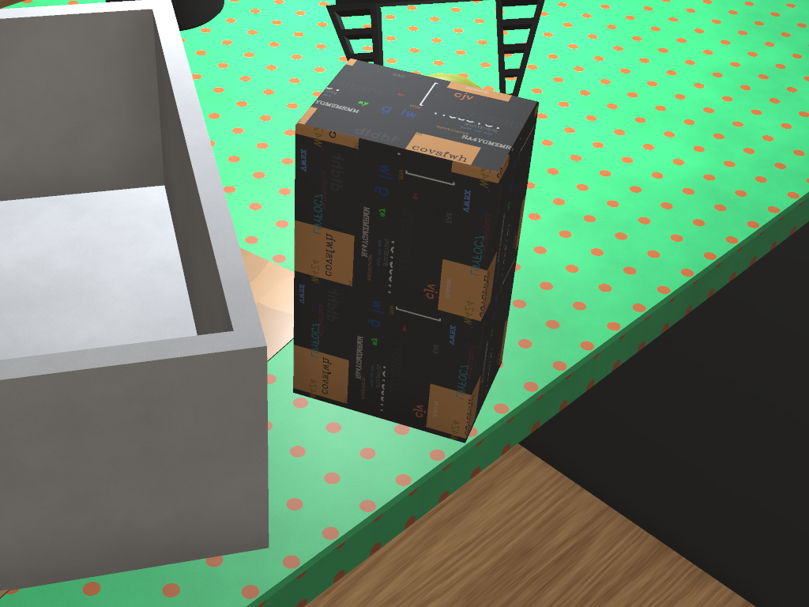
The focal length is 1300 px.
Operator: hey which is further back, pixel (257,548) or pixel (3,343)
Format: JSON
Robot: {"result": "pixel (3,343)"}
Operator: For the log: distance between the box at (407,243) and pixel (99,400)? I need it in centimeters. Format: JSON
Robot: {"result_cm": 15.5}
Operator: For this image, determine the depth of pixel (231,388). I need it in centimeters. Format: JSON
Robot: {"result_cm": 51.6}
Operator: Give me the depth of the box at (407,243). I need it in centimeters. Format: JSON
Robot: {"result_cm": 57.8}
Operator: How far does pixel (99,400) lie from the point of view of this shot? I need it in centimeters. Format: JSON
Robot: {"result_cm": 50.2}
Operator: Distance between pixel (206,322) and pixel (584,319) please
I need it in centimeters. Format: JSON
Robot: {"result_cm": 21.7}
Operator: Give the depth of pixel (584,319) relative to the camera. I need it in centimeters. Format: JSON
Robot: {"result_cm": 72.0}
